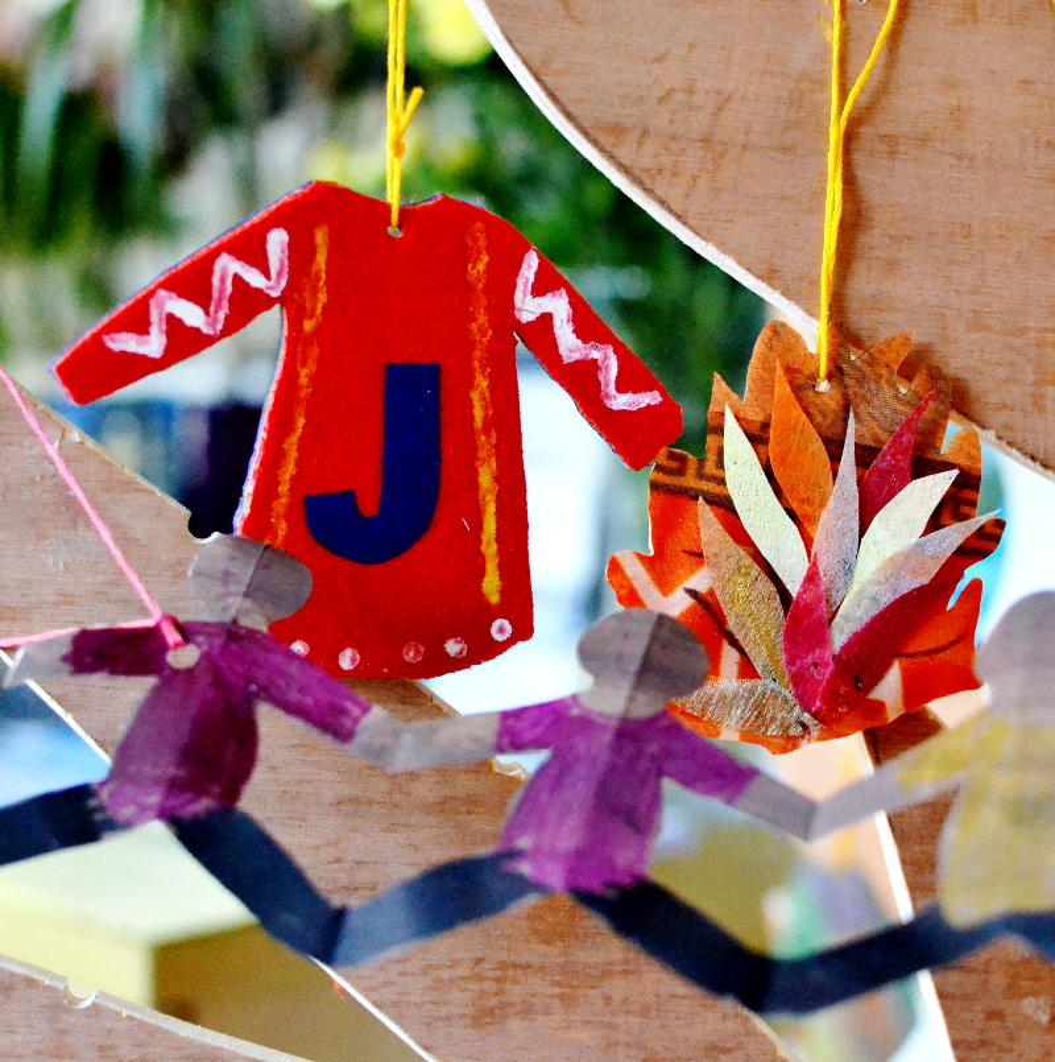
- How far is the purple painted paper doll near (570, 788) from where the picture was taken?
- Approximately 11.7 inches.
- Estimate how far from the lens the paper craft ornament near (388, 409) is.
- Somewhere near 13.2 inches.
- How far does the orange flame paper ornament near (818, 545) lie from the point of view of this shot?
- Its depth is about 13.4 inches.
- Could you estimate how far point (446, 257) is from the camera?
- It's roughly 13.4 inches from the lens.
